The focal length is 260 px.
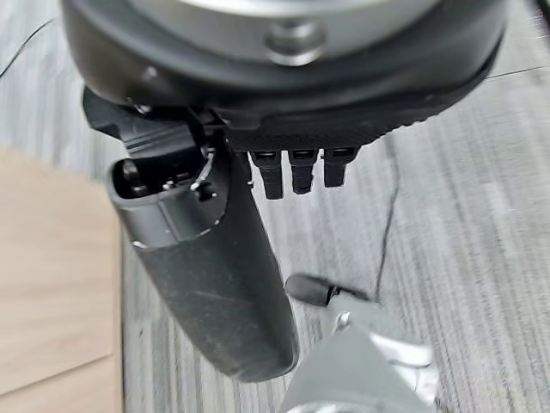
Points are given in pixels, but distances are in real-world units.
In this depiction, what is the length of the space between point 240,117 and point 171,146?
1.8 cm

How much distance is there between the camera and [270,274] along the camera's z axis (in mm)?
84

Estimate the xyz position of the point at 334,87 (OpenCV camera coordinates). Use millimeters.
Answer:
(12, -25, 50)

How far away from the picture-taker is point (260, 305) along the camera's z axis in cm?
8.3

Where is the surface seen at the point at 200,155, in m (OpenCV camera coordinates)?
(-0.018, -0.014, 0.062)

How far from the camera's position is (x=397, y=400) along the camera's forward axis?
5.53 inches

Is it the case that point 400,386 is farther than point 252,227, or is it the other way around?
point 400,386

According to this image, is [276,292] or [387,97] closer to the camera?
[387,97]

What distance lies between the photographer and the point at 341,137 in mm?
69

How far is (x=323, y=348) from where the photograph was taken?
193 millimetres

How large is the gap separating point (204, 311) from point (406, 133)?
0.582 meters

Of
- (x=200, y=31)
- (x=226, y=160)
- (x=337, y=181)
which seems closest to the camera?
(x=200, y=31)

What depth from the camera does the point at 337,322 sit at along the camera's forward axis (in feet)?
1.153

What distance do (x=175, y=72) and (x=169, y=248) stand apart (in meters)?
0.038

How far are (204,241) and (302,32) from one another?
0.157 ft

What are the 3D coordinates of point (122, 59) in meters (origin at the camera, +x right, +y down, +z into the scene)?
(-0.027, -0.027, 0.046)

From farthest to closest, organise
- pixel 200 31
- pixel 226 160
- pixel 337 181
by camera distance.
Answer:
pixel 337 181 → pixel 226 160 → pixel 200 31

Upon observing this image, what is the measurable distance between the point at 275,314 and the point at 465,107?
0.620m

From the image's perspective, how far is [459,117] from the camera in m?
0.515

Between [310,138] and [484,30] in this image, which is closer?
[484,30]

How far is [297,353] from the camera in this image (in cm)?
11.0

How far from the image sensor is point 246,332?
0.284 ft
